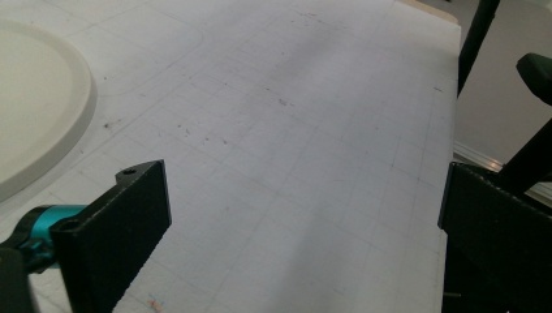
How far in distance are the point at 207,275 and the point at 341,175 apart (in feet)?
0.402

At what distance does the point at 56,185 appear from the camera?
0.176m

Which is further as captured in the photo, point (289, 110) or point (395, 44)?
point (395, 44)

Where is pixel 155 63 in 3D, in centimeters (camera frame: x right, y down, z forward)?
(-11.4, -8.9, 26.7)

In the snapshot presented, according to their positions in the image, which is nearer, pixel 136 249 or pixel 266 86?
pixel 136 249

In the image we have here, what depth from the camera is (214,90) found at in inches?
10.16

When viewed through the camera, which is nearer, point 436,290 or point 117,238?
point 117,238

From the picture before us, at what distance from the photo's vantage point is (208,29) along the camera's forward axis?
1.056ft

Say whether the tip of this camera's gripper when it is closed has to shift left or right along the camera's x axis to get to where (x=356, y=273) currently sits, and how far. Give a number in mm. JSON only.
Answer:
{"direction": "right", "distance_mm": 40}

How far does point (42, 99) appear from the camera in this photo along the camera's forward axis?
0.666 feet

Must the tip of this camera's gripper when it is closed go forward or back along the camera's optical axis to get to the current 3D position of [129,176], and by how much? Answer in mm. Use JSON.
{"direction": "back", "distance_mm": 34}

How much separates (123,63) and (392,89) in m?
0.276

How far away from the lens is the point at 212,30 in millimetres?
322

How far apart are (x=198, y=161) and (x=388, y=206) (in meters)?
0.146

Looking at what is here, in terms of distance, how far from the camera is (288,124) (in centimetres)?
24.8

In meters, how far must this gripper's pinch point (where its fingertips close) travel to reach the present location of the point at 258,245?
0.081

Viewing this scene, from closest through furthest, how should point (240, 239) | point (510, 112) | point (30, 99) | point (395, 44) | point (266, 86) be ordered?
point (240, 239) → point (30, 99) → point (266, 86) → point (395, 44) → point (510, 112)

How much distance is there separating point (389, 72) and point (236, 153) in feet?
0.743

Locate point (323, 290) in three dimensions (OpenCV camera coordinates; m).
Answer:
(0.028, 0.079, 0.166)

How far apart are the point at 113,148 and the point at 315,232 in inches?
6.04

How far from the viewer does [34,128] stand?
7.35 inches

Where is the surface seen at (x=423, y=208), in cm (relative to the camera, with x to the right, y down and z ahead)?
(11.4, 4.0, 21.7)

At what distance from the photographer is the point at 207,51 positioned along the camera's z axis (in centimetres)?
29.5

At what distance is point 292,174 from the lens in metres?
0.215

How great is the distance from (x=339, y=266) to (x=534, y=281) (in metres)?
0.124

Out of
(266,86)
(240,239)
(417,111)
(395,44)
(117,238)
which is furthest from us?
(395,44)

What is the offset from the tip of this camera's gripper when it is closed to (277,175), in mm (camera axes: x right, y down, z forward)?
(-8, 7, 98)
